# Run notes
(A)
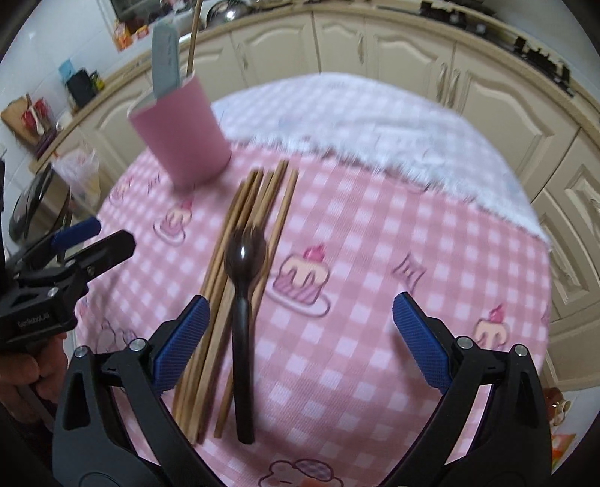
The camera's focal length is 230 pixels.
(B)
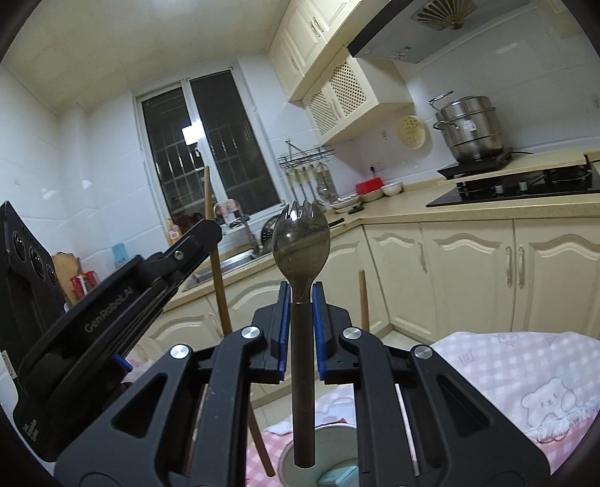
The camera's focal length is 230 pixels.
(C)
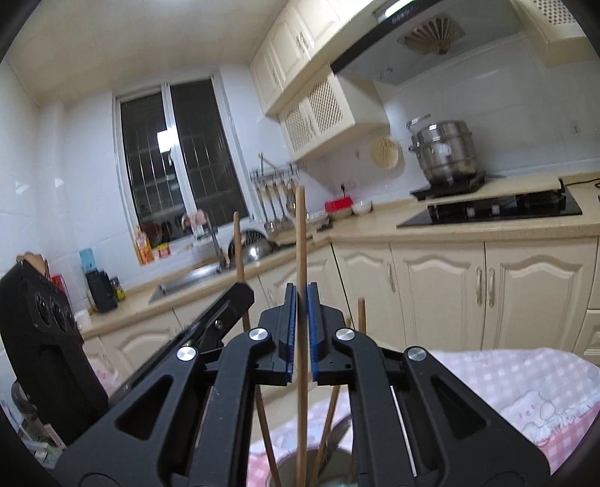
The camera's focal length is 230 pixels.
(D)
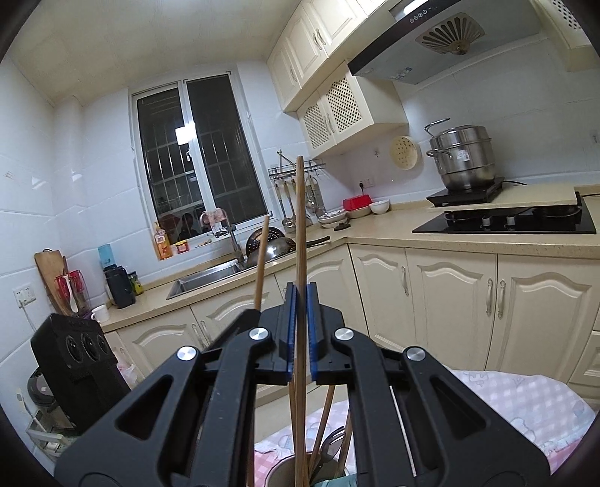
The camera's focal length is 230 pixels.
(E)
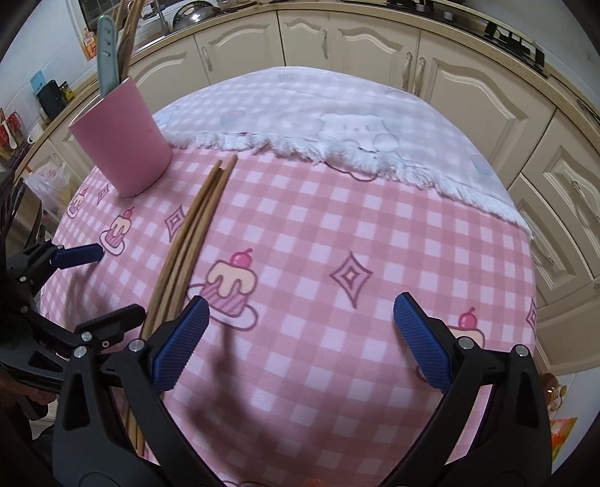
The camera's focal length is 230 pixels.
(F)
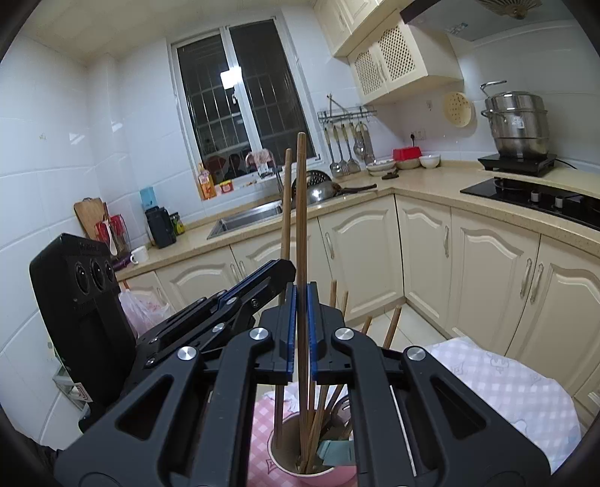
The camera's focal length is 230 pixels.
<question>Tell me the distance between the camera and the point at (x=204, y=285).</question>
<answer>Maybe 104.9 centimetres.</answer>
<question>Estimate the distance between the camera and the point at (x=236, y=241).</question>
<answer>Its depth is about 103.3 centimetres.</answer>
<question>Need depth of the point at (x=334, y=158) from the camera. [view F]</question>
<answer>160.5 centimetres or so.</answer>
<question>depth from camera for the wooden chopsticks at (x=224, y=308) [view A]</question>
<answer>Roughly 15.4 centimetres from the viewpoint.</answer>
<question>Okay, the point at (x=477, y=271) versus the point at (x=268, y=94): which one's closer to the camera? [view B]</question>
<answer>The point at (x=477, y=271) is closer to the camera.</answer>
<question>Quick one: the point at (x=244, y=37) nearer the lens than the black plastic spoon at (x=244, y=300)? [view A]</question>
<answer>No.</answer>
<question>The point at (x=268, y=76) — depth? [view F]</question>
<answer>I'd say 143.6 centimetres.</answer>
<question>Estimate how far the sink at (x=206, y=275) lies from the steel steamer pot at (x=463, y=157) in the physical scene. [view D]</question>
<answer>It's about 140.5 centimetres.</answer>
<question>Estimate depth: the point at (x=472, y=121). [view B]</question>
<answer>I'd estimate 61.9 centimetres.</answer>
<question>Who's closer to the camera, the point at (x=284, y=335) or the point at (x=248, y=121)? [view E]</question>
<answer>The point at (x=284, y=335), I think.</answer>
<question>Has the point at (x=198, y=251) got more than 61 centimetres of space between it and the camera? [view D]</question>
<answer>Yes.</answer>
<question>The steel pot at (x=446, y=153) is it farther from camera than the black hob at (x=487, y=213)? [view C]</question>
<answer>Yes.</answer>
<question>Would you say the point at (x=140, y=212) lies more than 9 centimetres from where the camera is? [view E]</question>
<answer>Yes.</answer>
